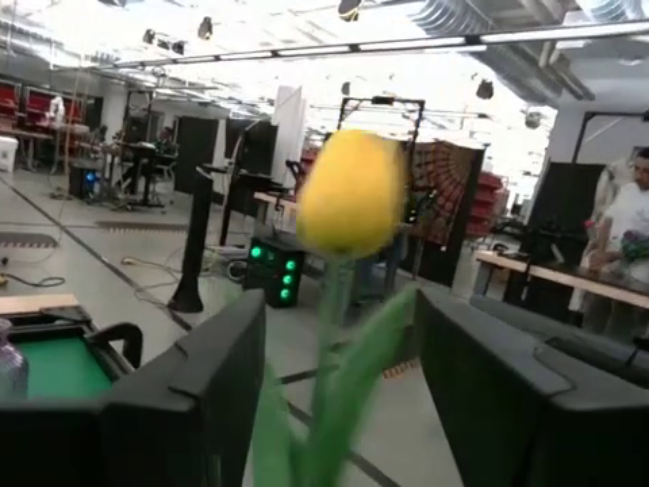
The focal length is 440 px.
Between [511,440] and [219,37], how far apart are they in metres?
5.659

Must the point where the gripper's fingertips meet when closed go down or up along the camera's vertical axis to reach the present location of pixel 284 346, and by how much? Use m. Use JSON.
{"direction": "down", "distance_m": 0.640}

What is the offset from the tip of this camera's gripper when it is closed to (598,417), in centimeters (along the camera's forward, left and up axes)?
(-5.6, -2.9, -0.3)

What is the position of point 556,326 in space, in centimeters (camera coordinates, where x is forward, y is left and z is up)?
(271.0, -138.5, -49.8)

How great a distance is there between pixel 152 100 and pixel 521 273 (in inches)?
173.05

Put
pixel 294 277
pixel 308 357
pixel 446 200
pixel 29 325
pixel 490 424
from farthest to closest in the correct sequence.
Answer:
pixel 446 200, pixel 294 277, pixel 308 357, pixel 29 325, pixel 490 424

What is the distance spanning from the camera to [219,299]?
10.725 ft

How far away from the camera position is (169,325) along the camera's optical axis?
8.765ft

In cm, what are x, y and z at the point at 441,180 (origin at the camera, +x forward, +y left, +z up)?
(475.3, -123.9, 67.2)

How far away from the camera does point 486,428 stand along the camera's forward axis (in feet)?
0.254

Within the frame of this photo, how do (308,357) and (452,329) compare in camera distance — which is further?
(308,357)

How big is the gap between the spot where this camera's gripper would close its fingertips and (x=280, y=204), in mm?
3479

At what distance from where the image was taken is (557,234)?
2897mm

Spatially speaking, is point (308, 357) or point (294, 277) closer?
point (308, 357)

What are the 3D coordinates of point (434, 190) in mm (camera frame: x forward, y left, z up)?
(4783, -1175, 575)

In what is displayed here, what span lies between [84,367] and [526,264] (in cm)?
242.3

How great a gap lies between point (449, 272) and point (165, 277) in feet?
9.462

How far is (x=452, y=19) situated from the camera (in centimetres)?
396.9

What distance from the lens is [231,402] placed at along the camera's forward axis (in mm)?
76

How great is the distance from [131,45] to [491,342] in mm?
5732

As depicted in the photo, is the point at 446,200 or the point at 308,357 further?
the point at 446,200

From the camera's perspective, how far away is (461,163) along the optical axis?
4.697 metres

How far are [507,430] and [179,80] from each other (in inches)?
222.84

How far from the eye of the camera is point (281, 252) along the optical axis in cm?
332.6

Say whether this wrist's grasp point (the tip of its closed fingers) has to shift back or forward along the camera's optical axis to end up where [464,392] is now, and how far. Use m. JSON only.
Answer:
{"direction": "back", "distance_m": 0.026}

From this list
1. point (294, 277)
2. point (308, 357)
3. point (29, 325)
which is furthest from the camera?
point (294, 277)

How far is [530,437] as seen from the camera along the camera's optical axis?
6.5cm
